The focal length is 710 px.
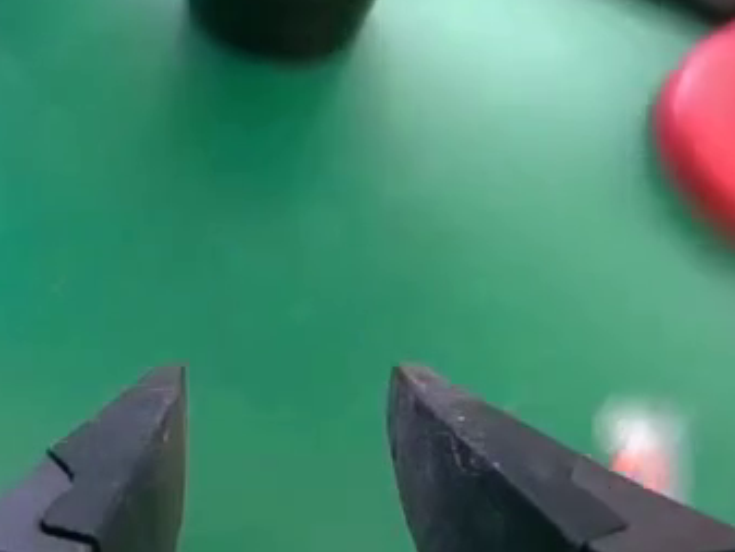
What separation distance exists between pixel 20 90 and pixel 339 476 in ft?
0.869

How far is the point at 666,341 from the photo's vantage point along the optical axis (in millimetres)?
389

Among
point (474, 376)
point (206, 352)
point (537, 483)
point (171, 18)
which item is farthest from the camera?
point (171, 18)

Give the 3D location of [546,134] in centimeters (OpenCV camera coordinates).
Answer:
(9.9, -8.1, 42.8)

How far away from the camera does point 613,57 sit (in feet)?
1.524

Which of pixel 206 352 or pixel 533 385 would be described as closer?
pixel 206 352

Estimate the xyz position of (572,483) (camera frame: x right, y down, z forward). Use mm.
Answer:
(19, 20, 73)

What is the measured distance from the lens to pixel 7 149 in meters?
0.349

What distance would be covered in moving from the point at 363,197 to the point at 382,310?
0.065 meters

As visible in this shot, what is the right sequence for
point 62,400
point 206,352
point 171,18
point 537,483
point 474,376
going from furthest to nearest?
point 171,18
point 474,376
point 206,352
point 62,400
point 537,483

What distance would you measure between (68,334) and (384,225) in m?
0.170

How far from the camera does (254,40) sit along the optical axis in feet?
1.290

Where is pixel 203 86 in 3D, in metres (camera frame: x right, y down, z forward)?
(-0.092, -0.107, 0.392)

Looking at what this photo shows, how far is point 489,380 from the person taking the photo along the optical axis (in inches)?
14.05

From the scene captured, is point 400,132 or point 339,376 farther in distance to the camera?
point 400,132

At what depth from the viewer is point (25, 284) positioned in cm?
32.2

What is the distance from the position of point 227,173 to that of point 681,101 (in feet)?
0.840

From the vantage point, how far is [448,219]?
39.0 cm

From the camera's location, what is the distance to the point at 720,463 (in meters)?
0.367

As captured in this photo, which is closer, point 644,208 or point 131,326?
point 131,326

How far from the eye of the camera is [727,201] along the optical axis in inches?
16.28

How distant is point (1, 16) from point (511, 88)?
0.301 m

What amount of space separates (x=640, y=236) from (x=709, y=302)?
0.047m
